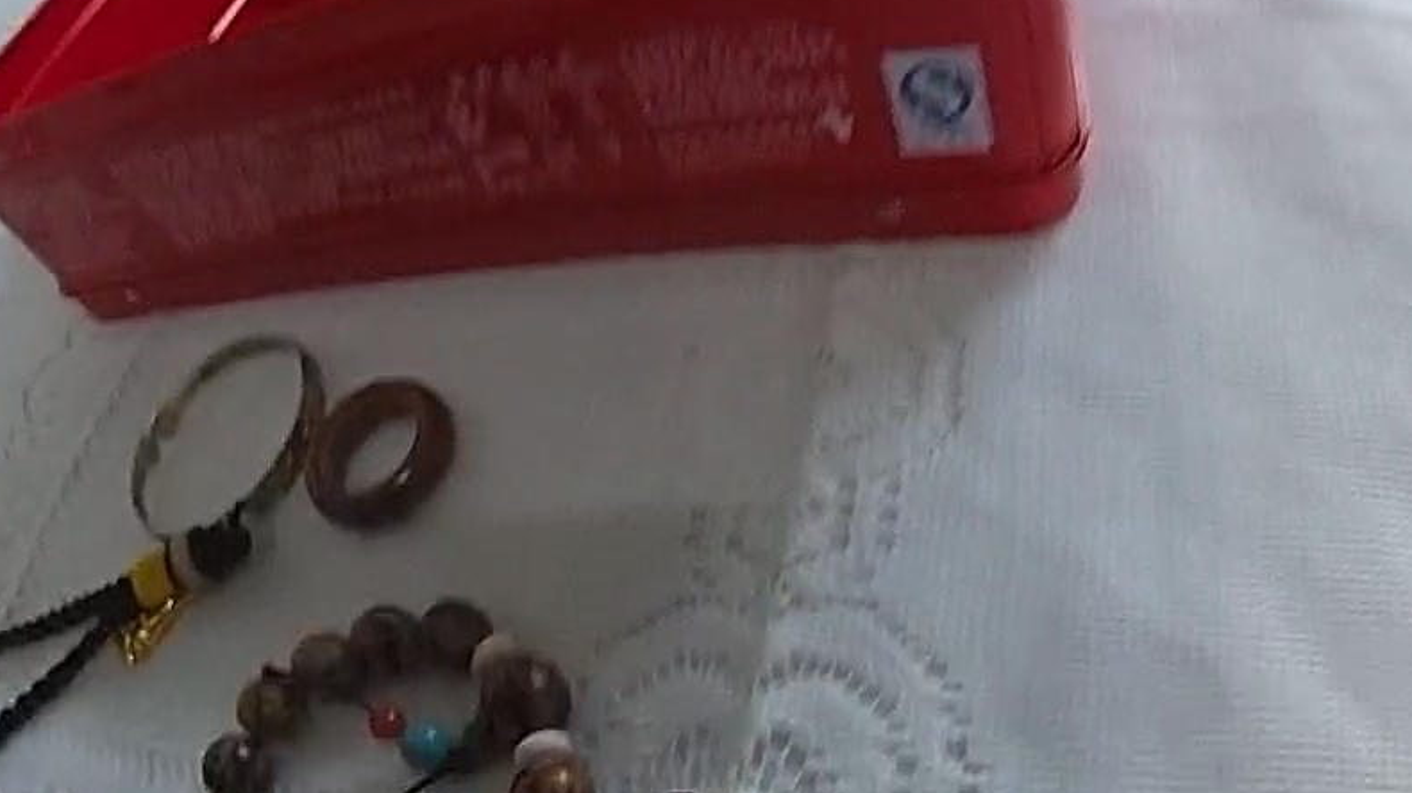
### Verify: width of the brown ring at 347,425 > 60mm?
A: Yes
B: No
B

